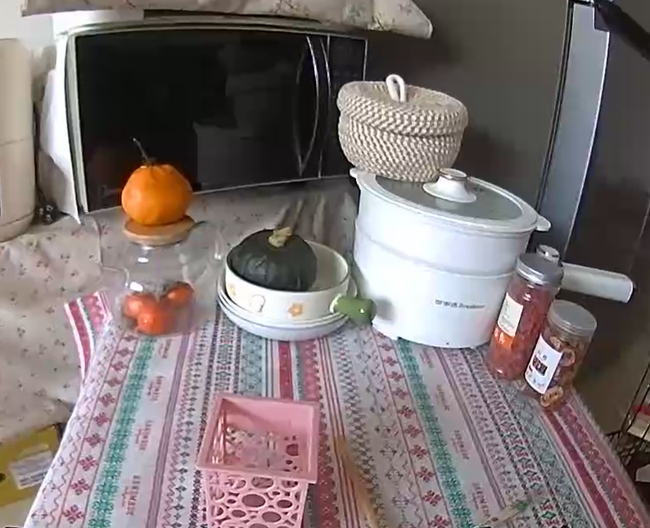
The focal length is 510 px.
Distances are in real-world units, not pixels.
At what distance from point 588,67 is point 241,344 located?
0.673 m

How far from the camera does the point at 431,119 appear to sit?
593 mm

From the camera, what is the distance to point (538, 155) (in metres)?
0.789

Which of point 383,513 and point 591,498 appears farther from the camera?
point 591,498

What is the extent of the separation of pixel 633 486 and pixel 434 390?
0.877ft

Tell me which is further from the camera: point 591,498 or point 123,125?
point 123,125

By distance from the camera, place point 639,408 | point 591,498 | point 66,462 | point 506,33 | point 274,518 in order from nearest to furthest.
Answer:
point 274,518 < point 66,462 < point 591,498 < point 639,408 < point 506,33

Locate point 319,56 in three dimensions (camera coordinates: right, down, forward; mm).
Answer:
(1, -329, 743)

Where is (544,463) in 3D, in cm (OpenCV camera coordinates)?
(24.1, 19.5, 46.8)

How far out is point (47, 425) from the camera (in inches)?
25.61

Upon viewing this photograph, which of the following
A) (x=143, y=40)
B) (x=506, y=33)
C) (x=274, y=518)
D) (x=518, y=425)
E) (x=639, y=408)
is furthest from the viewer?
(x=506, y=33)

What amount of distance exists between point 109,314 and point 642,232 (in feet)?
3.781

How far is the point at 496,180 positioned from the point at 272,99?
16.25 inches

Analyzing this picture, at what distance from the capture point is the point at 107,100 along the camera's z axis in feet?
1.899

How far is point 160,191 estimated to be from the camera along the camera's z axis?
54.9 cm

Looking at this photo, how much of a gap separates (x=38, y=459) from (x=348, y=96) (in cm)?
70.1

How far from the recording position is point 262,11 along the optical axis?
0.645m

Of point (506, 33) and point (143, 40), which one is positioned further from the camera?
point (506, 33)

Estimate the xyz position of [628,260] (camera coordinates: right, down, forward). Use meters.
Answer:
(0.726, -0.053, 1.053)

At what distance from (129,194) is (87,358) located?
0.892ft

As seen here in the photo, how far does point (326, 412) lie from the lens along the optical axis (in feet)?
1.644

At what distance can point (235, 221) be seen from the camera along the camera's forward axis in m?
0.817

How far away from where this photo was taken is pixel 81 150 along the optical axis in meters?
0.580
